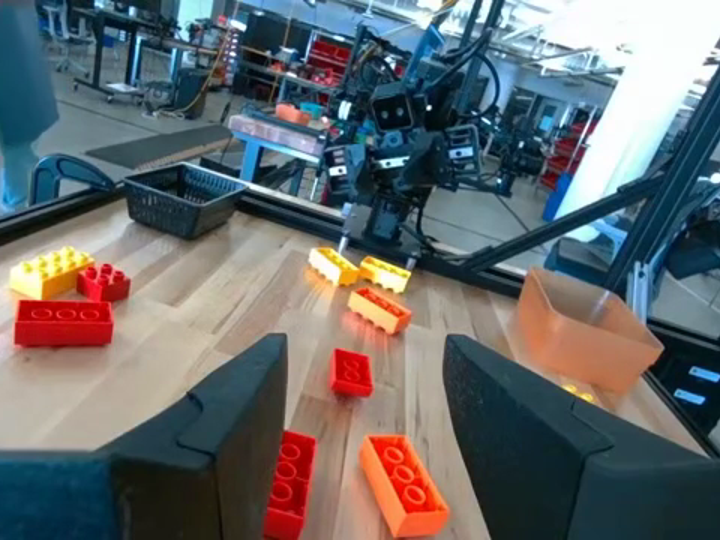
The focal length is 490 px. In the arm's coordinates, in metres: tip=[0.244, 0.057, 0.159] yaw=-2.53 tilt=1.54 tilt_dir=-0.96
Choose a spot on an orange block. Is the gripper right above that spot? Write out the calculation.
Orange block: pixel (414, 510)
Spot straight below the gripper: below the image
Error right in the image: about 0.084 m
Error up in the image: about 0.122 m
Image right, in the arm's axes = (cos(yaw), sin(yaw)) = (cos(-2.53), sin(-2.53)) = (-0.819, -0.574)
Image up, in the arm's axes = (-sin(yaw), cos(yaw)) = (0.574, -0.819)
Move = error right * image right + error up * image up = 0.084 * (-0.819, -0.574) + 0.122 * (0.574, -0.819) = (0.001, -0.148) m
Target = tip + move = (0.244, 0.057) + (0.001, -0.148) = (0.245, -0.091) m
Distance to move = sqrt(0.001^2 + (-0.148)^2) = 0.148 m
Lined up (within 0.02 m)? 0.148 >= 0.02, so no
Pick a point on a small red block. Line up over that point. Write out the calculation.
Small red block: pixel (351, 383)
Spot straight below the gripper: below the image
Error right in the image: about 0.049 m
Error up in the image: about 0.240 m
Image right, in the arm's axes = (cos(yaw), sin(yaw)) = (cos(-2.53), sin(-2.53)) = (-0.819, -0.574)
Image up, in the arm's axes = (-sin(yaw), cos(yaw)) = (0.574, -0.819)
Move = error right * image right + error up * image up = 0.049 * (-0.819, -0.574) + 0.240 * (0.574, -0.819) = (0.098, -0.225) m
Target = tip + move = (0.244, 0.057) + (0.098, -0.225) = (0.342, -0.168) m
Distance to move = sqrt(0.098^2 + (-0.225)^2) = 0.245 m
Lined up to begin with (within 0.02 m)? 0.245 >= 0.02, so no
